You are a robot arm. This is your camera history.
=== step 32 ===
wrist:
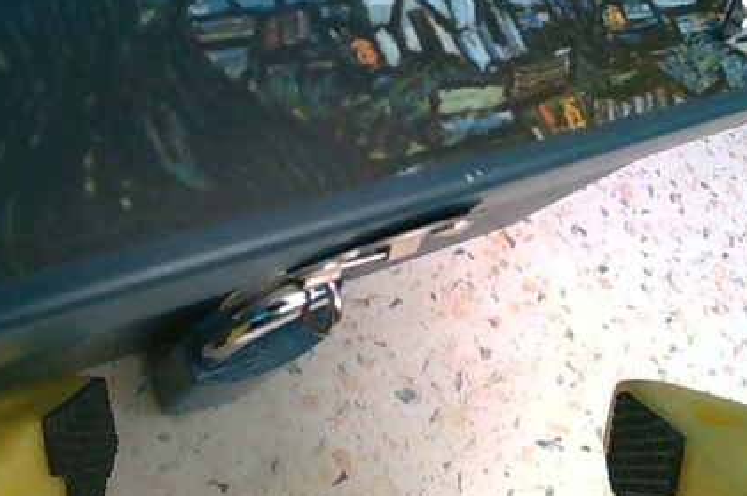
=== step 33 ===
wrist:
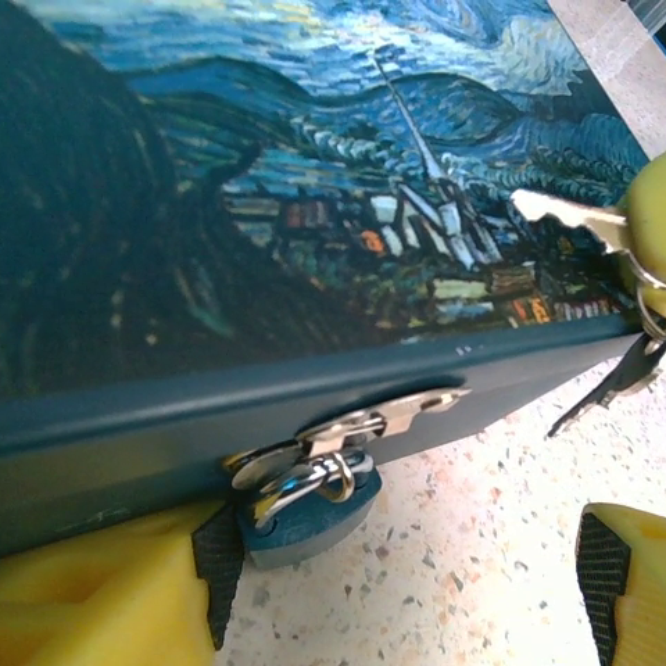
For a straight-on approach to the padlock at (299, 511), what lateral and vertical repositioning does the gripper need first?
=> left: 0.7 inches, then up: 0.2 inches
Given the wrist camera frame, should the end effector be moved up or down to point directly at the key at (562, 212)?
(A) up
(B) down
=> A
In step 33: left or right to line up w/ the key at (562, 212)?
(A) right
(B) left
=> A
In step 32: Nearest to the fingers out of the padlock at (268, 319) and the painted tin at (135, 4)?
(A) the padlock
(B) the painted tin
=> A
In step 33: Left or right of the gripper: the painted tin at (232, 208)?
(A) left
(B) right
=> A
